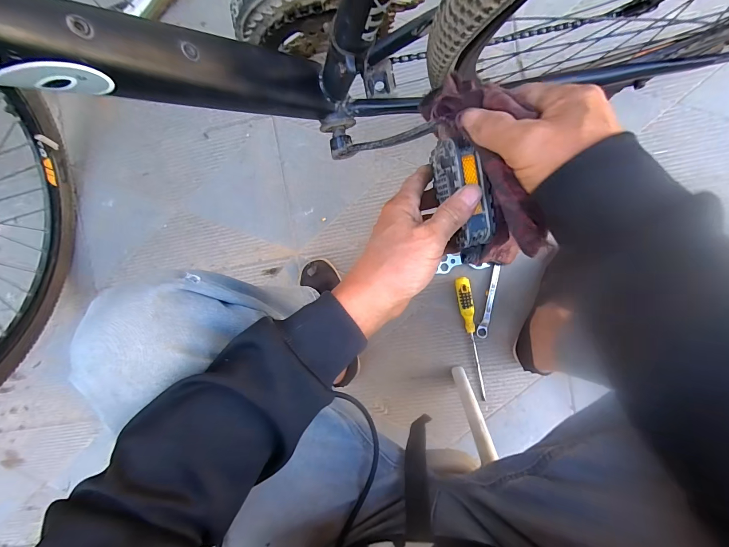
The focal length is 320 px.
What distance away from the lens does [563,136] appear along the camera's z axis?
0.181 m

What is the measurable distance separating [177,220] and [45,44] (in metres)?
0.595

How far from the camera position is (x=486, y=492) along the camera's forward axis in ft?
1.092

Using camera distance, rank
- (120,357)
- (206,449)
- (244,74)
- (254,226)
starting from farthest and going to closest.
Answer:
(254,226) → (244,74) → (120,357) → (206,449)

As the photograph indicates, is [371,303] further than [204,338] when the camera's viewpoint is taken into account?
No

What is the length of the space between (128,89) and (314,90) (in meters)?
0.171

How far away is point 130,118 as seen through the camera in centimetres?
67.5

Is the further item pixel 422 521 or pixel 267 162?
pixel 267 162

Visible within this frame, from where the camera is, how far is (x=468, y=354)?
25.41 inches

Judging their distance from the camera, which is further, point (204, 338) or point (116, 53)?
point (204, 338)

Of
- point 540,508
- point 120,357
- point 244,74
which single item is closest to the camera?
point 120,357

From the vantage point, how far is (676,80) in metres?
0.570

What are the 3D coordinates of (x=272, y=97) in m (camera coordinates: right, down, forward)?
(-0.084, -0.161, 0.291)

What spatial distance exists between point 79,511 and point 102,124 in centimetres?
79.8

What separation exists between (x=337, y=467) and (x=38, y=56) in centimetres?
38.0

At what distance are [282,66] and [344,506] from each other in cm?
43.1

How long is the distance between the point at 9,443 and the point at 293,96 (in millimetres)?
1097

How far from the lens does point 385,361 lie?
26.44 inches

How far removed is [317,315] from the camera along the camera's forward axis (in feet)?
0.766

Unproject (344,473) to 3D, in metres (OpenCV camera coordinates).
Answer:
(-0.020, 0.207, 0.329)

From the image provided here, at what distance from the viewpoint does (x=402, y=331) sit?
0.665 metres

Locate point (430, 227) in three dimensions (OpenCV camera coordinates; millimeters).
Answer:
(48, -33, 233)

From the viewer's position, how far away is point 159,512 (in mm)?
189
